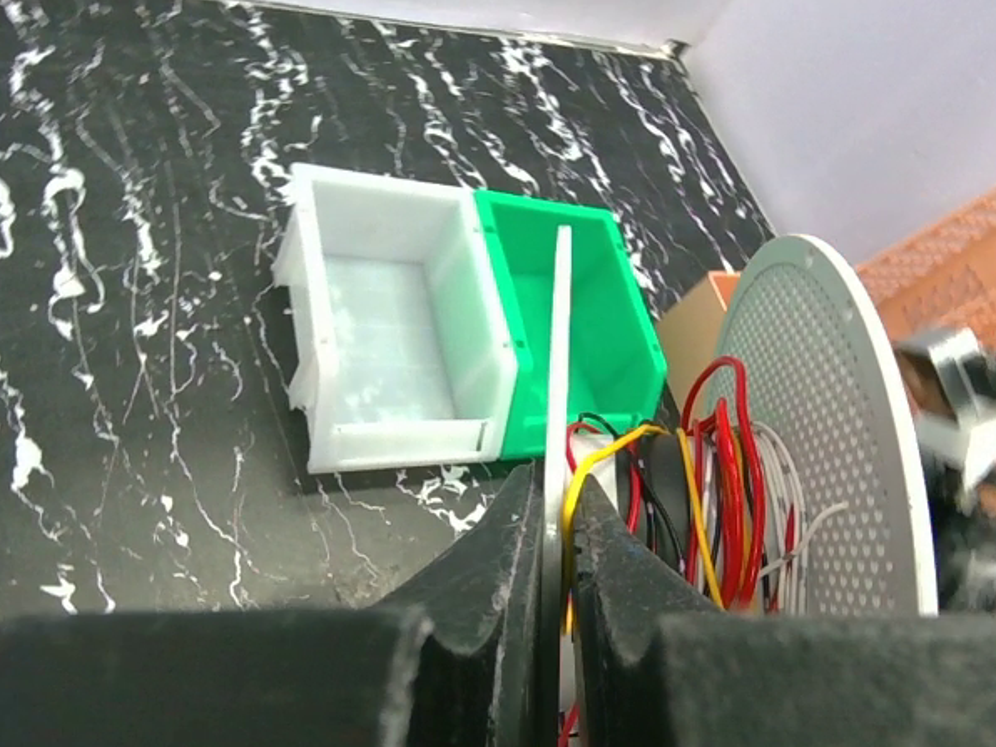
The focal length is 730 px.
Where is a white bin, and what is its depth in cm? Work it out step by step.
Location: (405, 376)
Endpoints: (385, 178), (405, 464)
Size in pixels = sqrt((405 - 385)^2 + (464 - 178)^2) = 287 px
Real size: about 18.4 cm
Distance from the camera = focal length * real size / size in pixels = 730 * 18.4 / 287 = 46.8 cm
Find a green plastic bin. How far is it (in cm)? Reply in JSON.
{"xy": [617, 356], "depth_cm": 54.5}
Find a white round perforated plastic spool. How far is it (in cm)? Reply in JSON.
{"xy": [802, 331], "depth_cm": 17.2}
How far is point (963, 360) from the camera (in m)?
0.329
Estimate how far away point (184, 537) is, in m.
0.384
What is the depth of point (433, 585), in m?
0.088
